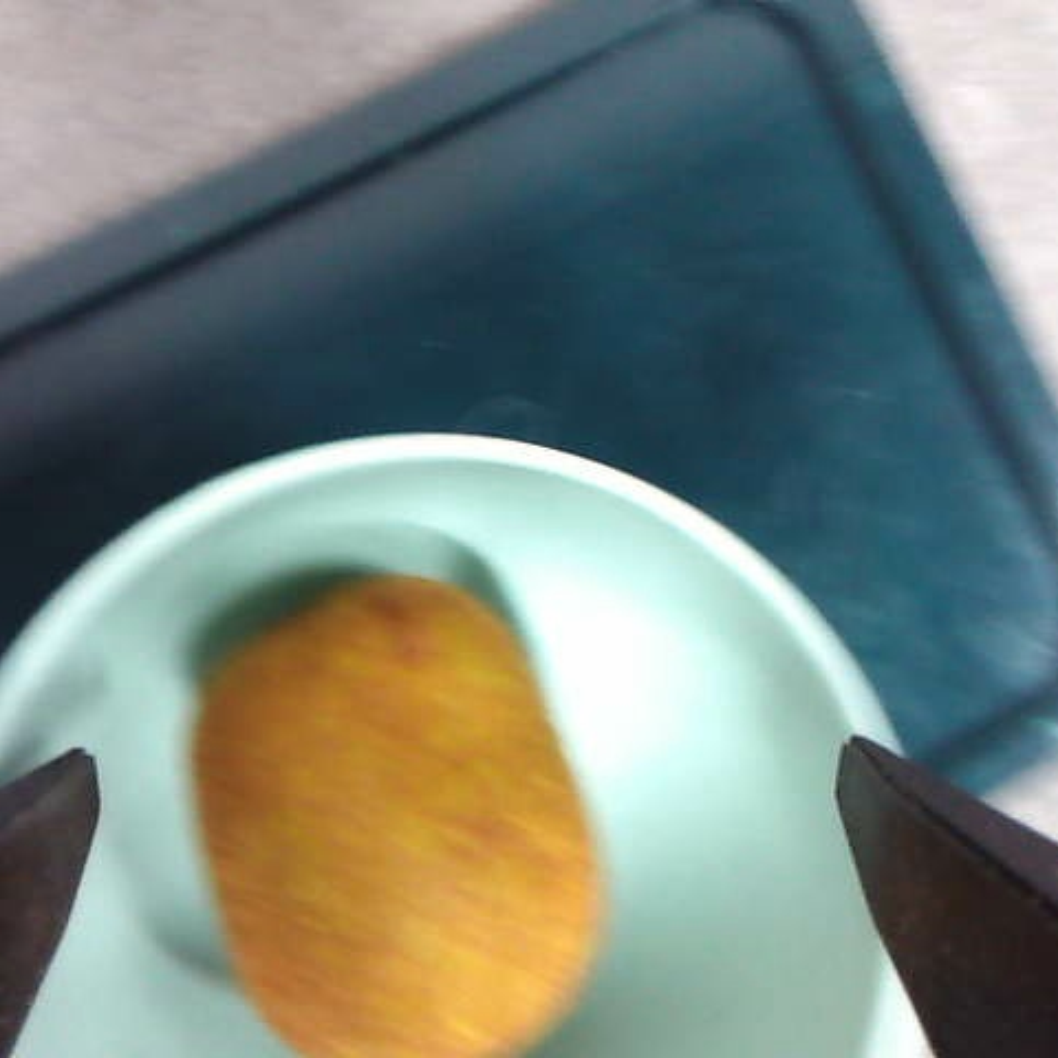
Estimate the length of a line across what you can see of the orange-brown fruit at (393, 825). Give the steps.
Actual size ≈ 5.3 cm
Edges: (209, 870), (576, 782)
Size in pixels = √((576 − 209)² + (870 − 782)²) = 377 px
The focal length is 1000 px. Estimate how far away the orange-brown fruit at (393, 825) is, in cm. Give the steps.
Depth = focal length × actual size / size in pixels = 1000 × 5.3 / 377 = 14.1 cm
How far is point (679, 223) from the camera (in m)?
0.187
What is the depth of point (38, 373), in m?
0.176
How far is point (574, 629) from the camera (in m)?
0.165
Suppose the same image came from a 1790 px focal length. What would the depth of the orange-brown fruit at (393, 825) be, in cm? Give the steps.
Depth = focal length × actual size / size in pixels = 1790 × 5.3 / 377 = 25.2 cm
